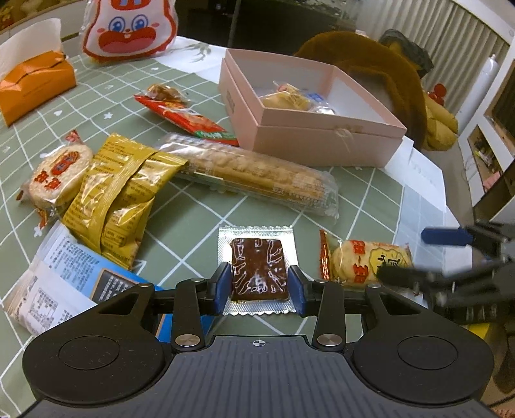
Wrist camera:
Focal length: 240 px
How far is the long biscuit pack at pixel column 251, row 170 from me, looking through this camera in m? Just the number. 0.20
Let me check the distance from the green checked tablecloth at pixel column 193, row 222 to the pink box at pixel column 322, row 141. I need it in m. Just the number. 0.14
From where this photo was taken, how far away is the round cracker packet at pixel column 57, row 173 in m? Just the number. 0.16
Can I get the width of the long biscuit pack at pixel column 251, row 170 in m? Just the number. 0.04
